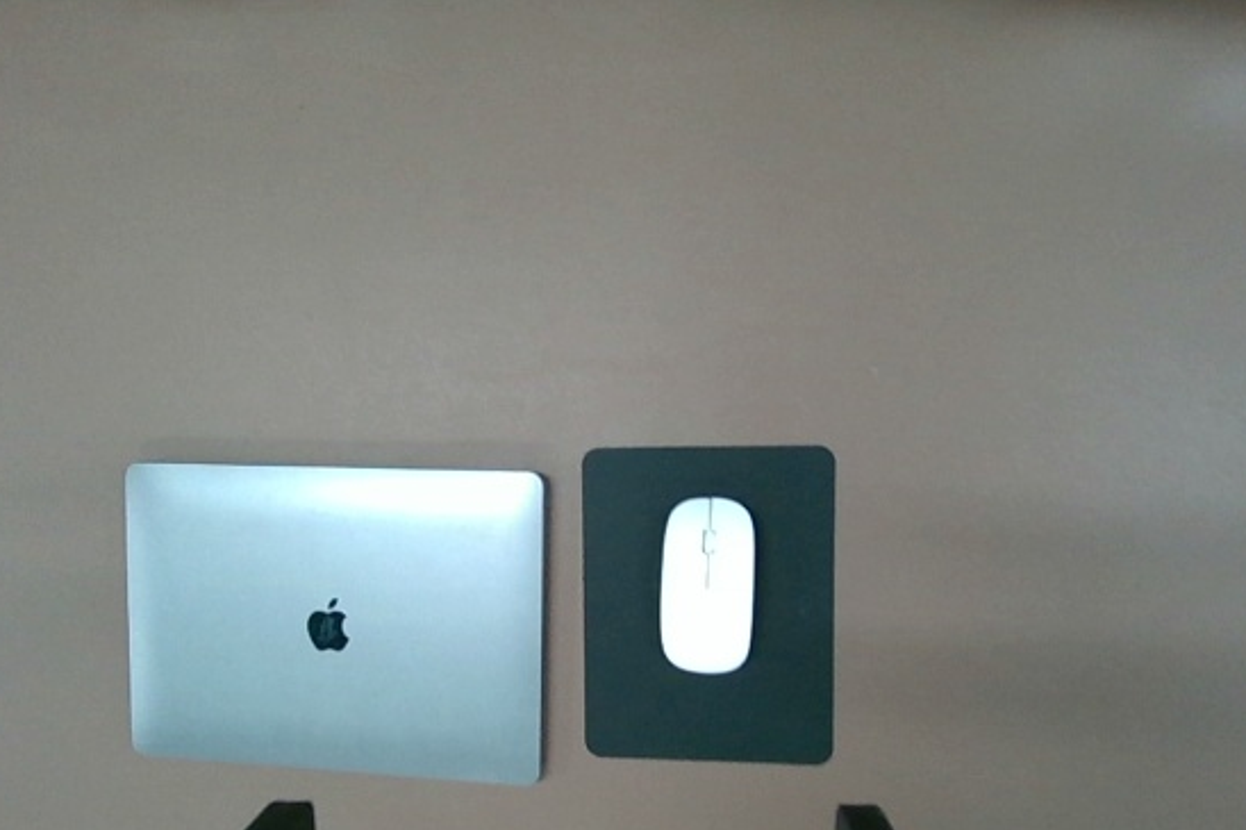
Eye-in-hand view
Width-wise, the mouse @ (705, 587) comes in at 0.060 m.
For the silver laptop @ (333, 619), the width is 0.209 m.
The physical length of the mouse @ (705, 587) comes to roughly 0.116 m.
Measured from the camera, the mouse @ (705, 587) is 0.575 m away.
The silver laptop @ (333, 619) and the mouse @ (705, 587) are 0.257 m apart.
